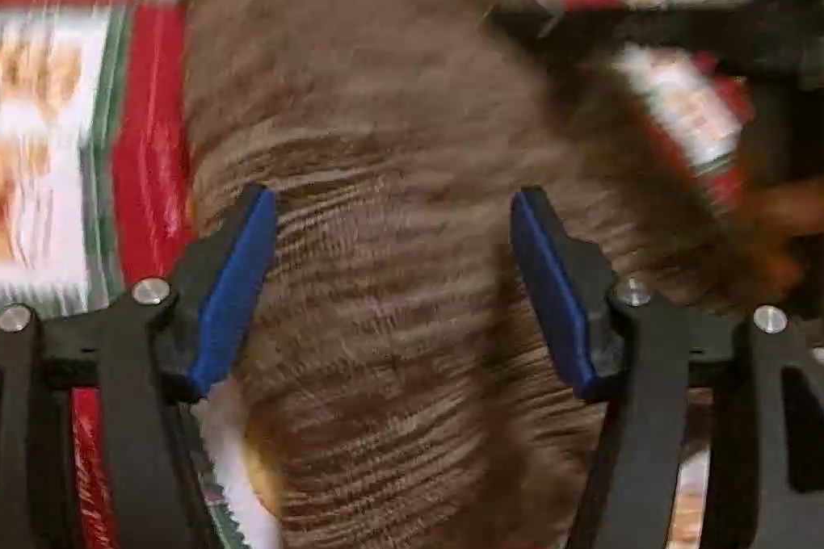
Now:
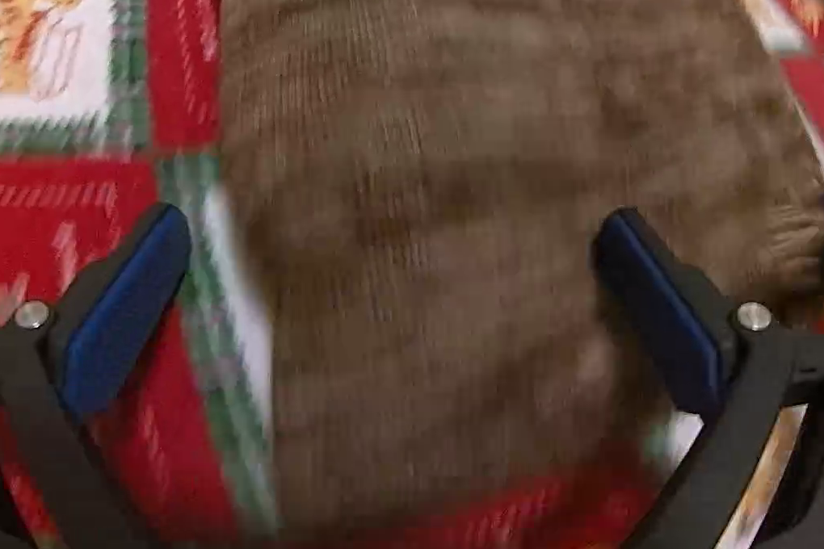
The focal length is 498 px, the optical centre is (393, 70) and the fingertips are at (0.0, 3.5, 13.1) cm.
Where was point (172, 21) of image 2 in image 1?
[137, 191]
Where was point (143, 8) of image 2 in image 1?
[109, 175]
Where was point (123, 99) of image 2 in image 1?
[99, 271]
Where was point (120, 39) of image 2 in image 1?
[90, 208]
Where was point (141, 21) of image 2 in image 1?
[108, 190]
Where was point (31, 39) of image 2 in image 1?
[7, 206]
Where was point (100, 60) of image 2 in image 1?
[74, 231]
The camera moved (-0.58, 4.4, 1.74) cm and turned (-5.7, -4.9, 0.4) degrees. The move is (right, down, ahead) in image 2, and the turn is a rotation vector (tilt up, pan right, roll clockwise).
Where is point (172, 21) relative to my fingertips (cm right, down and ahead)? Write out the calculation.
In image 1: (137, 191)
Lens distortion: too large to triangulate
Depth by eye: about 15.2 cm
Right of the camera: about -7.3 cm
Down from the camera: about -1.6 cm
From the fingertips = (right, down, depth) - fingertips = (-7.3, -1.6, 15.2) - (0.0, 3.5, 13.1) = (-7.3, -5.1, 2.1) cm
Would closing now pinch that exact spot? no
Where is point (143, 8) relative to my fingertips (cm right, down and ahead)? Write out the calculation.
In image 1: (109, 175)
Lens distortion: too large to triangulate
Depth by eye: about 15.2 cm
Right of the camera: about -8.4 cm
Down from the camera: about -2.1 cm
From the fingertips = (right, down, depth) - fingertips = (-8.4, -2.1, 15.2) - (0.0, 3.5, 13.1) = (-8.4, -5.6, 2.1) cm
Would closing now pinch that exact spot? no
